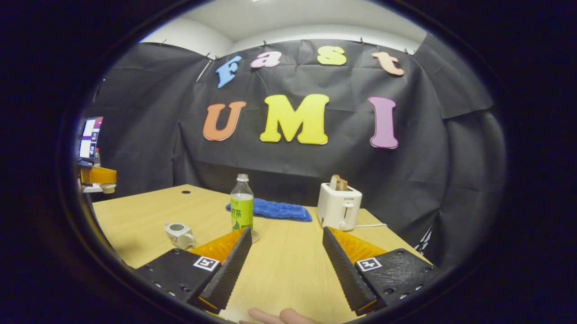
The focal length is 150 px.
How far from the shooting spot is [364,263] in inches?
2.43

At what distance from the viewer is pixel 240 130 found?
842mm

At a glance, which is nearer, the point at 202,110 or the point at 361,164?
the point at 361,164

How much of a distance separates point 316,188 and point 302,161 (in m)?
0.168

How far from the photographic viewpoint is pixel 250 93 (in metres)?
0.852

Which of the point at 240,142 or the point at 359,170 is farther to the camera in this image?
the point at 240,142

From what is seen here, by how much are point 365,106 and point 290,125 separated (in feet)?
1.384

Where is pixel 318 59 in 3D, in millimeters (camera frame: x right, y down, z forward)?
(193, -837, 729)

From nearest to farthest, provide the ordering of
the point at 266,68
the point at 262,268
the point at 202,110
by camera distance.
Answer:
1. the point at 262,268
2. the point at 266,68
3. the point at 202,110

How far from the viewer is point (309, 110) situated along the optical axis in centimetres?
71.5

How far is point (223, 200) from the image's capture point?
0.691 metres

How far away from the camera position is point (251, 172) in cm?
79.5

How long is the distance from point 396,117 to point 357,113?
0.700ft

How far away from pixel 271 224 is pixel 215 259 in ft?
1.492

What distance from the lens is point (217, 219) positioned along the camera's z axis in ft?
1.498

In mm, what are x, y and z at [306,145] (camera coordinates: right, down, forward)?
(81, -114, 719)

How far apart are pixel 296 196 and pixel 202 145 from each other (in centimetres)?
78.3

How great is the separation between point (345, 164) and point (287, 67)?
0.812m

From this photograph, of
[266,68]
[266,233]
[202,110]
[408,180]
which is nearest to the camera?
[266,233]

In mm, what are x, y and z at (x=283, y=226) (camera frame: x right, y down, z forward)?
(-25, 253, 493)

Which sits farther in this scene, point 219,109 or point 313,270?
point 219,109

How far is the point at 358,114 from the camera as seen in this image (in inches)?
24.80

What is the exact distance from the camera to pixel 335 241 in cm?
11.0
